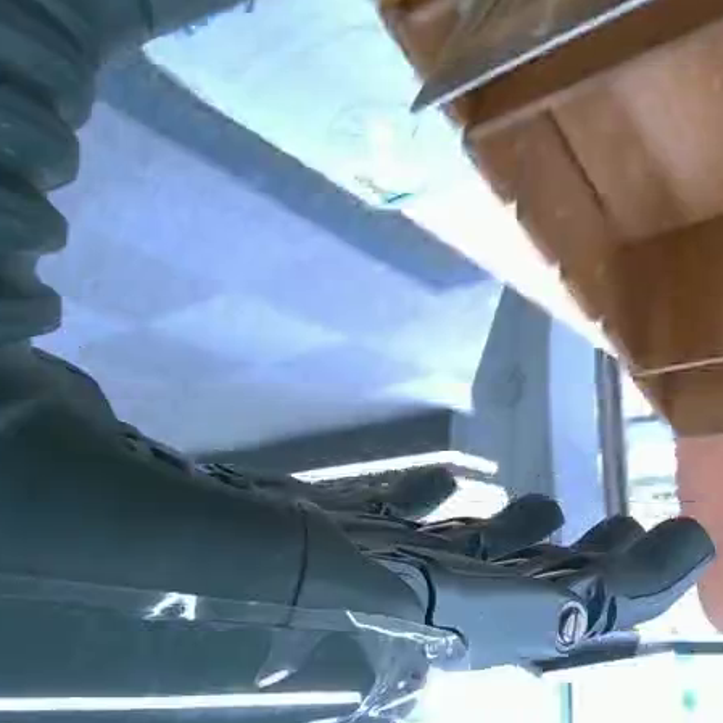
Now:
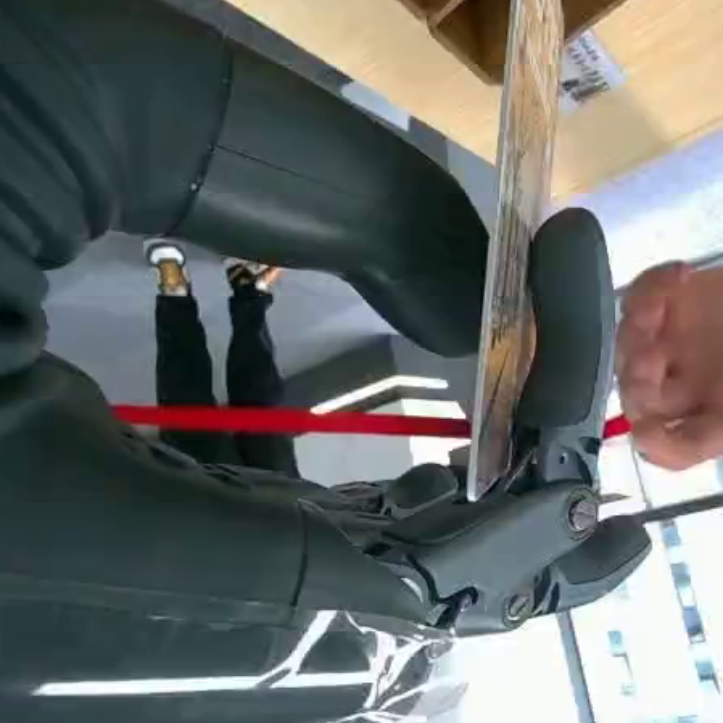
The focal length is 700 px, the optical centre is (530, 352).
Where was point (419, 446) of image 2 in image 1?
hidden
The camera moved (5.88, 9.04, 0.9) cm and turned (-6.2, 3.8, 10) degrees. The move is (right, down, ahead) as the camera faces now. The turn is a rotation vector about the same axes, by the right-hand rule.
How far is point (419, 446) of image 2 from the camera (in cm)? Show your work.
In image 1: hidden, so can't triangulate
Depth by eye ≈ 372.7 cm
